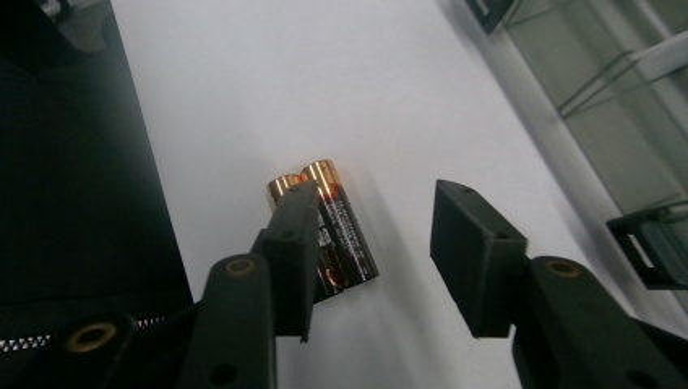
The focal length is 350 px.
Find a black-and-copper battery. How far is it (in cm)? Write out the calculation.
Pixel: (339, 222)
Opposite edges: (314, 162), (363, 281)
Span in the image = √((363 − 314)² + (281 − 162)²) = 129 px
Real span ≈ 4.8 cm
Distance = focal length × real span ÷ span in the image = 350 × 4.8 ÷ 129 = 13.0 cm
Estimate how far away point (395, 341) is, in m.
0.13
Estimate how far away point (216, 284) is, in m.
0.07
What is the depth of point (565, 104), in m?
0.14
